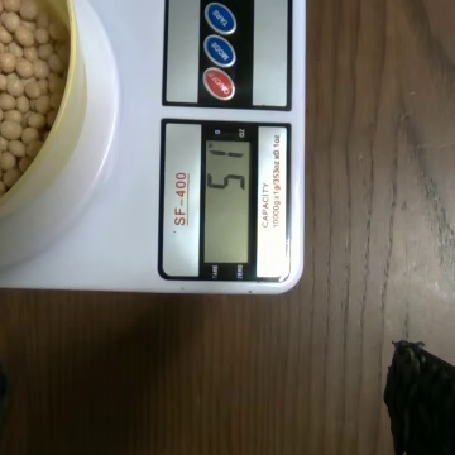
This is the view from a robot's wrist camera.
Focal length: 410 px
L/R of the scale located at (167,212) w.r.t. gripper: left
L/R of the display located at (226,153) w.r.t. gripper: right
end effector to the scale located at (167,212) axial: 9 centimetres
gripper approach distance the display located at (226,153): 10 centimetres
